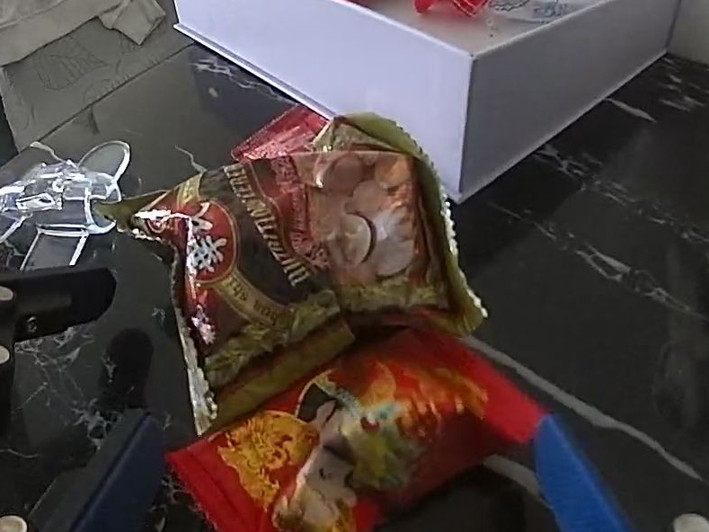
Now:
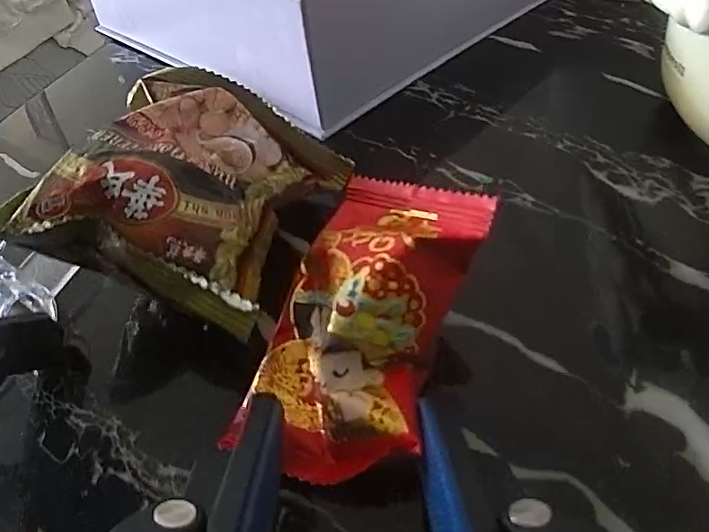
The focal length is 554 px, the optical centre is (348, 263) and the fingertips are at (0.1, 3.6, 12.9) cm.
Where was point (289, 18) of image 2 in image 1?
[449, 73]
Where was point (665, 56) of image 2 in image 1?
out of view
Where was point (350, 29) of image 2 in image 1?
[508, 92]
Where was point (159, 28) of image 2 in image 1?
[256, 40]
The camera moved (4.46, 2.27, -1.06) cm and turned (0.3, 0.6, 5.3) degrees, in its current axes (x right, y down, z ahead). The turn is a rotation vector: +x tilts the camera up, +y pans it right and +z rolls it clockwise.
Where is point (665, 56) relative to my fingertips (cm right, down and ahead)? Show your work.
Same point in image 1: out of view, so can't triangulate
Depth by eye ≈ 18.5 cm
Right of the camera ≈ 12.8 cm
Down from the camera ≈ -8.3 cm
From the fingertips = (right, down, depth) − fingertips = (12.8, -8.3, 18.5) − (0.1, 3.6, 12.9) = (12.7, -11.9, 5.6) cm
Would the fingertips close on that exact spot? no
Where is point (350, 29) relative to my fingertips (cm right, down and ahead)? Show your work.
Same point in image 1: (508, 92)
Lens distortion: noticeable, but triangulation still works here
Without the rotation = (508, 92) rotated by (-0.3, -0.6, -5.3) degrees = (485, 82)
Parallax in x = 485 − 350 = 135 px
Pixels from centre = 485 − 348 = 137 px
Depth = (focal length × move right − pixels from centre × move ahead) / parallax = (554 × 4.46 − 137 × (-1.06)) / 135 = (2470.84 − (-145.22)) / 135 = 2616.06 / 135 = 19.4 cm
Right of the camera ≈ 0.1 cm
Down from the camera ≈ -8.8 cm
From the fingertips = (right, down, depth) − fingertips = (0.1, -8.8, 19.4) − (0.1, 3.6, 12.9) = (0.0, -12.4, 6.5) cm
Would the fingertips close on that exact spot? no
